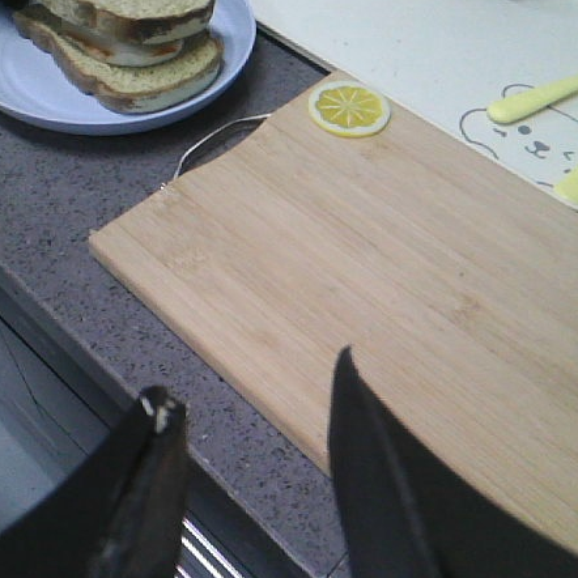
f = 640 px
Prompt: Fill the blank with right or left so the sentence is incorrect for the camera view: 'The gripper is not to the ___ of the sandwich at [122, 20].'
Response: right

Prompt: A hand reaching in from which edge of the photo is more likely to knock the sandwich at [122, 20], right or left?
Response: left

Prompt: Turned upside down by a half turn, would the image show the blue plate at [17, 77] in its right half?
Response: yes

